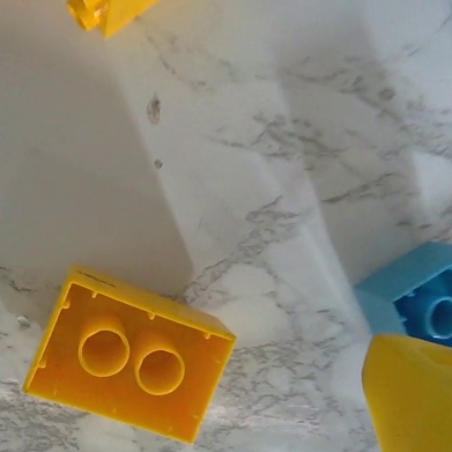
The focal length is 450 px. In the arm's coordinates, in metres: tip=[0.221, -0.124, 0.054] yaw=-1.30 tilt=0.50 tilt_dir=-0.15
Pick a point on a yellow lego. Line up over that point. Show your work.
Yellow lego: pixel (128, 371)
Where the gripper would land: (151, 320)
Offset right in the picture ≈ -0.005 m
Offset up in the picture ≈ -0.016 m
Picture right, in the arm's axes = (cos(yaw), sin(yaw)) = (cos(-1.30), sin(-1.30)) = (0.267, -0.964)
Picture up, in the arm's axes = (-sin(yaw), cos(yaw)) = (0.964, 0.267)
Move = offset right × picture right + offset up × picture up = -0.005 × (0.267, -0.964) + (-0.016) × (0.964, 0.267) = (-0.017, 0.001) m
Target = tip + move = (0.221, -0.124) + (-0.017, 0.001) = (0.204, -0.123) m
Distance to move = √((-0.017)² + 0.001²) = 0.017 m
Lined up before moving (within 0.02 m)? 0.017 < 0.02, so yes
